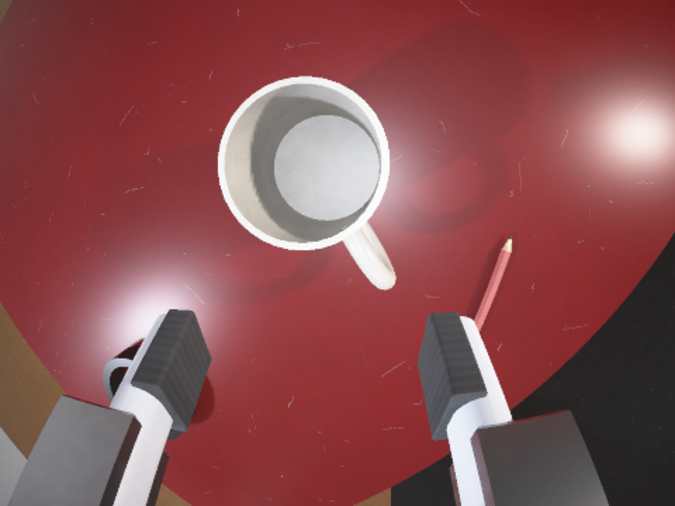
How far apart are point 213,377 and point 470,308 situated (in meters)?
0.208

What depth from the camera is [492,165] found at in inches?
7.38

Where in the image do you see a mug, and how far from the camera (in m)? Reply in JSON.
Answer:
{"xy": [308, 170], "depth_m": 0.198}

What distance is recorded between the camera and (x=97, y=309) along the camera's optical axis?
251 millimetres

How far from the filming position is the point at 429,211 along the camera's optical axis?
0.653ft

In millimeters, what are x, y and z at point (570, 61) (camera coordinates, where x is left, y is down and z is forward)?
(-162, -133, 162)

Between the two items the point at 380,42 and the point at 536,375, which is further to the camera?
the point at 536,375

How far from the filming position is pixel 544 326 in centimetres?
20.7

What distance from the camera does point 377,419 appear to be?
239 millimetres

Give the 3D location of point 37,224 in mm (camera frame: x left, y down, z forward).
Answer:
(311, -30, 241)

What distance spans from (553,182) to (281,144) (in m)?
0.180

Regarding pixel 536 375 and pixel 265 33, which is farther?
pixel 536 375

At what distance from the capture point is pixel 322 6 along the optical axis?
175mm

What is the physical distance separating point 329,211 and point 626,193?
222 millimetres

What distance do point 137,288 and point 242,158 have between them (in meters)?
0.168

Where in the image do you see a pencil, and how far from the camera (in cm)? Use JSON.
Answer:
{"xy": [494, 284], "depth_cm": 19.7}

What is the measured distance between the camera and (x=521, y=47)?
16.6 cm

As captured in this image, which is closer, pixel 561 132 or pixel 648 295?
pixel 561 132

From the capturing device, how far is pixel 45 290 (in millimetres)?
258
